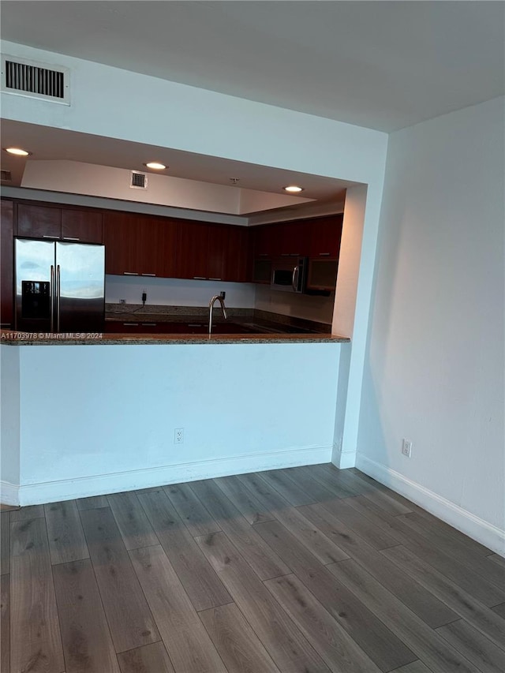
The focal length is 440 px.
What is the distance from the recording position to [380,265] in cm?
322

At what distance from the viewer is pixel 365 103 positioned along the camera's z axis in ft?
8.46

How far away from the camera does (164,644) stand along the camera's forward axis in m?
1.72

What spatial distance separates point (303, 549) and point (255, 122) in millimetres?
2491

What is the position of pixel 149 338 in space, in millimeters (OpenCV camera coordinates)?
(-665, 10, 2840)

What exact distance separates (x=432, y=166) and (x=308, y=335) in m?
1.42

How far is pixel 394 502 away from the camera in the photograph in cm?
296

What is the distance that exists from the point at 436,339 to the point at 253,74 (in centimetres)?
187

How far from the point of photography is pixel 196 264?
223 inches

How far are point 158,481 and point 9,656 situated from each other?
1.39m

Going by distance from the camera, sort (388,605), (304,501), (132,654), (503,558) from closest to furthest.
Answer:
1. (132,654)
2. (388,605)
3. (503,558)
4. (304,501)

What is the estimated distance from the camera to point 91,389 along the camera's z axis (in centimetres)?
271

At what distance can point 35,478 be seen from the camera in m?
2.64

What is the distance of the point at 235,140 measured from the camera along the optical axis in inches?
104

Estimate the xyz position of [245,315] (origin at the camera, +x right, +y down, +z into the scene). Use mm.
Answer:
(-98, -301, 6449)

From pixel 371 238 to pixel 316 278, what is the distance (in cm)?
134

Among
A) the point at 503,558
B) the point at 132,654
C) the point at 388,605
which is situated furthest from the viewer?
the point at 503,558

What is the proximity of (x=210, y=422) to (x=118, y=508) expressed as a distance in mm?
797

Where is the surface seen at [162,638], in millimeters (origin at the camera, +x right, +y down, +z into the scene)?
(-358, 1198, 1744)

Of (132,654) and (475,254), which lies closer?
(132,654)

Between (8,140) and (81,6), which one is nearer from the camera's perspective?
(81,6)

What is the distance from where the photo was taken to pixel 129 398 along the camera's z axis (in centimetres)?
282
